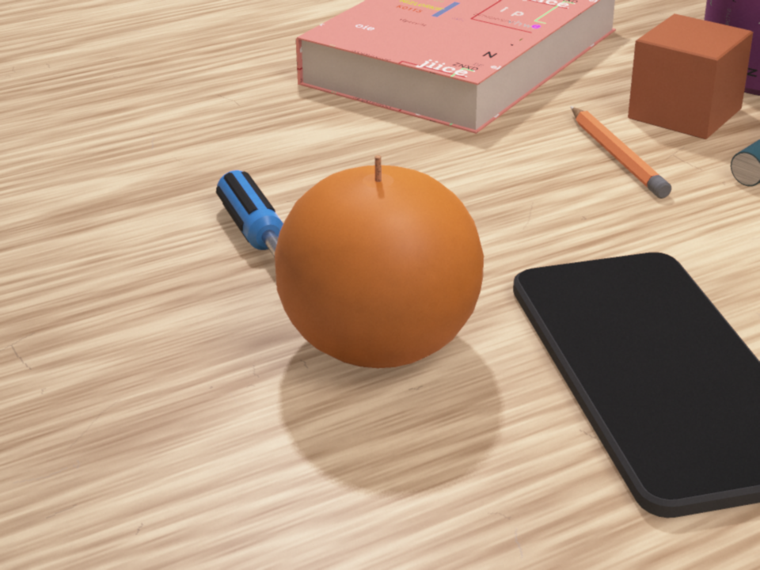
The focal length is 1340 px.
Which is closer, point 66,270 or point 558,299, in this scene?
point 558,299

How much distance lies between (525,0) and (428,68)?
117 mm

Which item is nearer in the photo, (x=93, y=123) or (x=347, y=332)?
(x=347, y=332)

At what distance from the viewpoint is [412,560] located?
44.3 cm

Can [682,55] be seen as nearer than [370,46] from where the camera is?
Yes

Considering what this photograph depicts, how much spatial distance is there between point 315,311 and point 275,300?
80 mm

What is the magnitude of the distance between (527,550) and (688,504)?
0.058 meters

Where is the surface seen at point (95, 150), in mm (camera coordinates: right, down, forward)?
(-149, -71, 700)

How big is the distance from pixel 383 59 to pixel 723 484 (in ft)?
1.130

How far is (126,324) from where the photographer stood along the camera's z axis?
56.3 centimetres

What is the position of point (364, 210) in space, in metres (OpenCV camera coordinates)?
(-0.006, -0.027, 0.494)

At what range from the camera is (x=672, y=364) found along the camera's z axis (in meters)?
0.521

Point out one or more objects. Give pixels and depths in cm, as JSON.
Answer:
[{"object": "phone", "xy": [654, 378], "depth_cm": 51.4}, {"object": "cube", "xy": [689, 75], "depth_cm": 69.1}]

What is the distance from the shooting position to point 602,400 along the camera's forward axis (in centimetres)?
50.2

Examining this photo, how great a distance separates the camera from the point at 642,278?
0.574 meters

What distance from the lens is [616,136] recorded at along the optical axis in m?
0.689

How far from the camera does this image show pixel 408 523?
0.458 m

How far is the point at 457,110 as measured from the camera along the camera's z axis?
714 mm
